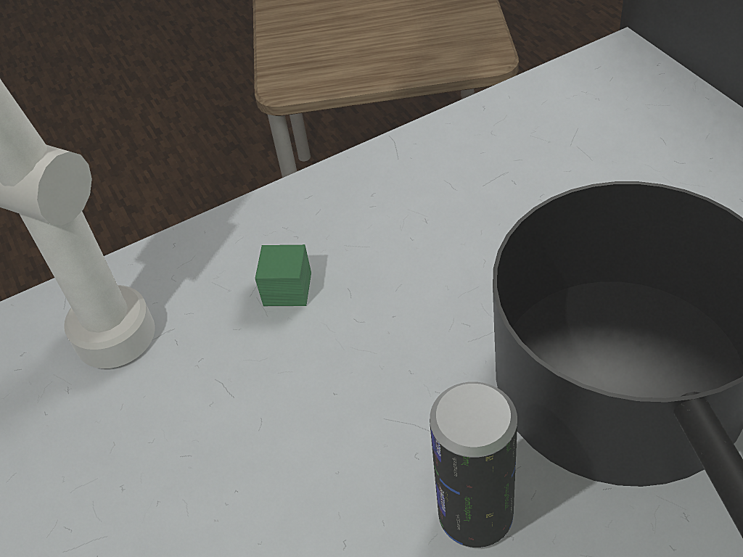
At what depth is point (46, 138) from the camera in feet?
7.222

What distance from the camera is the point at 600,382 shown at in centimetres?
70.0

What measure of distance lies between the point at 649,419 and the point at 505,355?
0.359 ft

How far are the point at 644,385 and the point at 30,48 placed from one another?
223.7 cm

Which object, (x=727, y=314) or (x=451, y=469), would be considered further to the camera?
(x=727, y=314)

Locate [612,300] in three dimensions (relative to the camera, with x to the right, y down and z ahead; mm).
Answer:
(202, 19, 751)

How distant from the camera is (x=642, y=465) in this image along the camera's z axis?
62.0 centimetres

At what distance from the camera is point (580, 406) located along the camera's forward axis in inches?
23.06

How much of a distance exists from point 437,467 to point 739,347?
0.288m

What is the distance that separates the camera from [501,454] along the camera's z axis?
1.751ft

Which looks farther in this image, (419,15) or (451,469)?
(419,15)

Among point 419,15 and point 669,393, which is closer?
point 669,393

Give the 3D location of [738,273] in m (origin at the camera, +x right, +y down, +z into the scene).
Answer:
(0.276, -0.004, 0.674)

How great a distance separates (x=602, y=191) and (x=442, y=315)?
171 millimetres

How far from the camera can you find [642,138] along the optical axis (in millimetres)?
885

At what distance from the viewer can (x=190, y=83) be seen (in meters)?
2.292

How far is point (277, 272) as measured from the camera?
76.3cm
